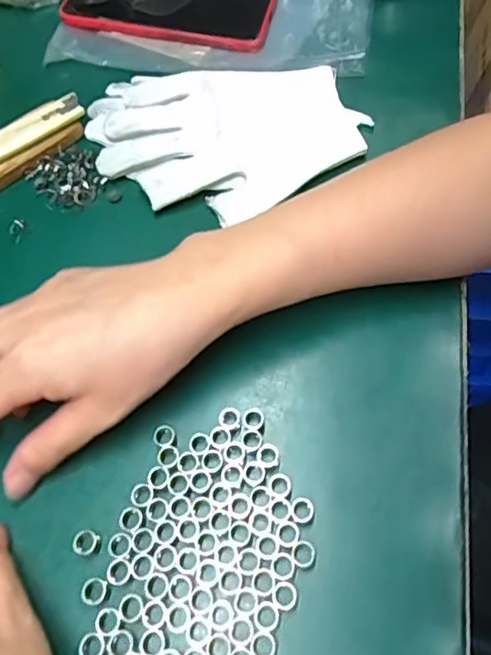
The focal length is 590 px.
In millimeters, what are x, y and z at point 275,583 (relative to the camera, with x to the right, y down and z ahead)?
(13, 106, 268)

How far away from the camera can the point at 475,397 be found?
0.911 m

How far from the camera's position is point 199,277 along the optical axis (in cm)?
27.8

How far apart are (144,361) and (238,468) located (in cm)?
6.8

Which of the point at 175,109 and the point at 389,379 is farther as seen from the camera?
the point at 175,109

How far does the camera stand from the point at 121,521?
283 mm

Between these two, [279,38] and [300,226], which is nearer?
[300,226]

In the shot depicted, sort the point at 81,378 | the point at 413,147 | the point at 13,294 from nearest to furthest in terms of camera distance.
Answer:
the point at 81,378 → the point at 413,147 → the point at 13,294

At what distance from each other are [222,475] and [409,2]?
43.2cm

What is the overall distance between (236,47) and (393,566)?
362 millimetres

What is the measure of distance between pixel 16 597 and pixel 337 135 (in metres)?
0.304

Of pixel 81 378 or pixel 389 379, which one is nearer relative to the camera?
pixel 81 378

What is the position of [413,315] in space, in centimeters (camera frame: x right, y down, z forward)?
(9.3, -0.7, 32.5)

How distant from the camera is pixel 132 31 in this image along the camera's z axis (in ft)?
1.434

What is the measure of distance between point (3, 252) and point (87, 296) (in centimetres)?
11.5

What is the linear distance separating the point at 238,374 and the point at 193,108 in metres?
0.188

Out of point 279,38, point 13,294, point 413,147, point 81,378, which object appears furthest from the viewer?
point 279,38

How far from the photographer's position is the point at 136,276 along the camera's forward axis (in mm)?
285

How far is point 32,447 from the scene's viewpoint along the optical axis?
28.6 centimetres

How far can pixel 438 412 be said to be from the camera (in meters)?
0.306

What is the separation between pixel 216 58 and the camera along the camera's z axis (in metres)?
0.427

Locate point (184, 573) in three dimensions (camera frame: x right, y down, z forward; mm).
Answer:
(-26, 103, 273)

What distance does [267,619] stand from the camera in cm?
26.4
